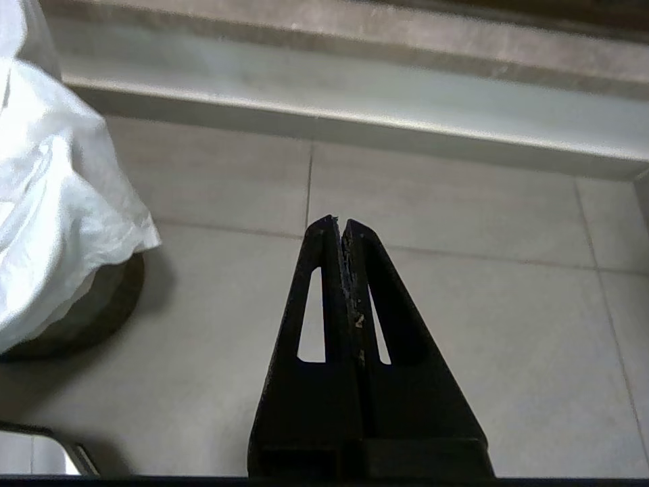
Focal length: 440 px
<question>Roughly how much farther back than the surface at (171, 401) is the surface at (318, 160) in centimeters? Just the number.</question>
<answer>25.4</answer>
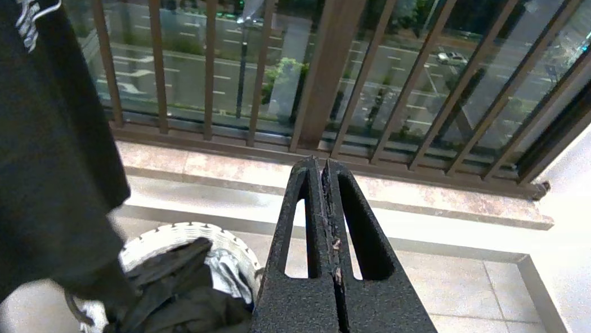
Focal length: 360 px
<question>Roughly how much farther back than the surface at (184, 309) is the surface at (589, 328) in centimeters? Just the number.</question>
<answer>36.6</answer>
